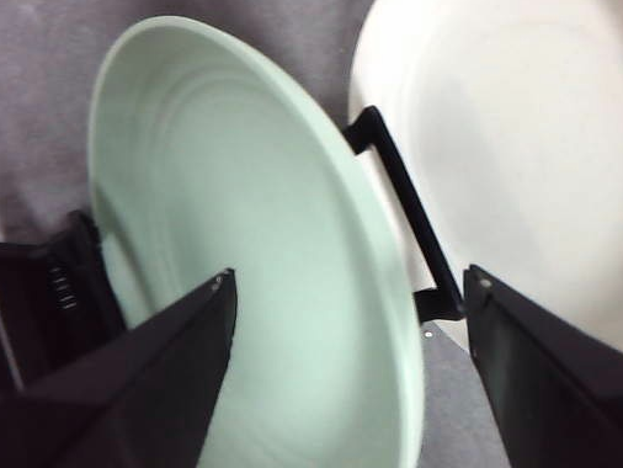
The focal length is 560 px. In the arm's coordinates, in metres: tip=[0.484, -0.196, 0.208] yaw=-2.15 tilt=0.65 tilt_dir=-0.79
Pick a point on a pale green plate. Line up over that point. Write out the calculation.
Pale green plate: pixel (221, 166)
Going straight down, the gripper lands at: (321, 300)
Error right in the image ≈ -0.039 m
Error up in the image ≈ 0.052 m
Image right, in the arm's axes = (cos(yaw), sin(yaw)) = (cos(-2.15), sin(-2.15)) = (-0.547, -0.837)
Image up, in the arm's axes = (-sin(yaw), cos(yaw)) = (0.837, -0.547)
Move = error right × image right + error up × image up = -0.039 × (-0.547, -0.837) + 0.052 × (0.837, -0.547) = (0.065, 0.004) m
Target = tip + move = (0.484, -0.196) + (0.065, 0.004) = (0.549, -0.192) m
Distance to move = √(0.065² + 0.004²) = 0.065 m
Lined up before the move (within 0.02 m)? 0.065 ≥ 0.02, so no
